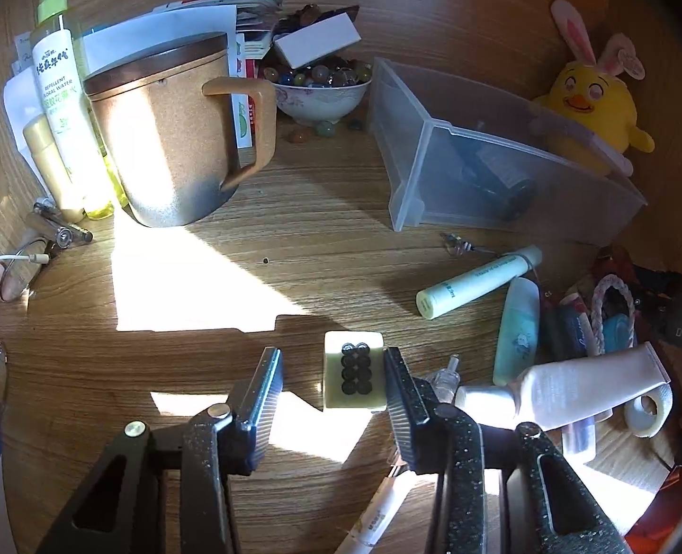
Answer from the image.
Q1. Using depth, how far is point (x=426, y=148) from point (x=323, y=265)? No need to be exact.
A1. Close to 9cm.

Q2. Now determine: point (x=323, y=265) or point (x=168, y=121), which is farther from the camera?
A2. It would be point (x=323, y=265).

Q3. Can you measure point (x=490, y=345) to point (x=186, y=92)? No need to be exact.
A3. Straight line: 21cm.

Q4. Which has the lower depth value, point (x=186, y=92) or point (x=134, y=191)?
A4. Point (x=186, y=92) is closer to the camera.

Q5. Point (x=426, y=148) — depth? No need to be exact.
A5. Roughly 14cm from the viewpoint.

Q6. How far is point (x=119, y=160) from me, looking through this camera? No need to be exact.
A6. Around 12cm.

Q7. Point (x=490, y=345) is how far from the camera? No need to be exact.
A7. Somewhere near 14cm.

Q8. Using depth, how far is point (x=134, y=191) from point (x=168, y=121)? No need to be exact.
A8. Somewhere around 5cm.

